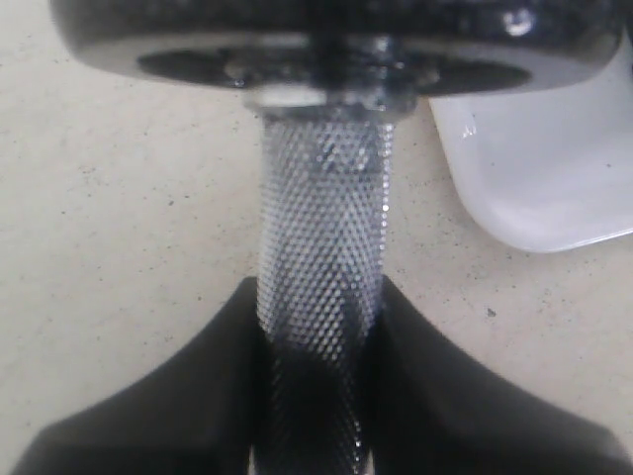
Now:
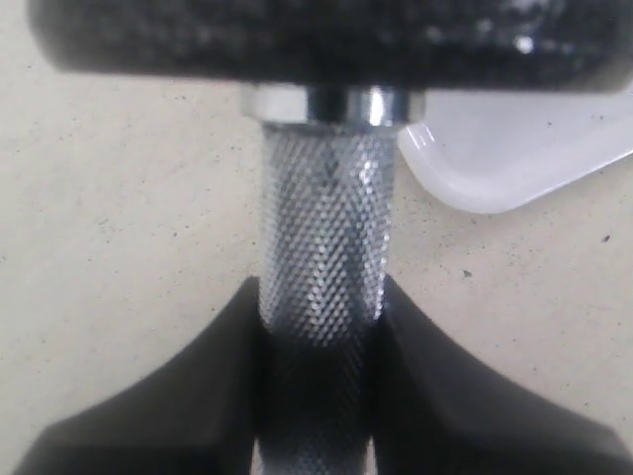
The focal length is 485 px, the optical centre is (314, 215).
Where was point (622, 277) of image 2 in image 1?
out of view
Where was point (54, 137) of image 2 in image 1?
[48, 58]
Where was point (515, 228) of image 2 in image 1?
[552, 272]
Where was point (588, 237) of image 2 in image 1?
[626, 297]
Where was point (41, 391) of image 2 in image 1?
out of view
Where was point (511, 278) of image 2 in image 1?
[537, 327]
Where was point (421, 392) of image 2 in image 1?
on the gripper
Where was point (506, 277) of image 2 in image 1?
[532, 325]
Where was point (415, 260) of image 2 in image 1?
[438, 287]
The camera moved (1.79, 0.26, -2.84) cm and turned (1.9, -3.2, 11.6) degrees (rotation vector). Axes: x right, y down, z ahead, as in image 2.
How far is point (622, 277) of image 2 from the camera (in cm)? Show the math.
Match in image 1: out of view, so can't triangulate
Depth ≈ 20.7 cm
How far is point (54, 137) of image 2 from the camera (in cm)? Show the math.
Match in image 1: (48, 58)
Lens distortion: small
Without the rotation = (48, 58) rotated by (-1.9, 3.2, -11.6) degrees = (61, 131)
Shift in x = 61 − 54 = 7 px, too small to triangulate
Depth ≈ 22.0 cm
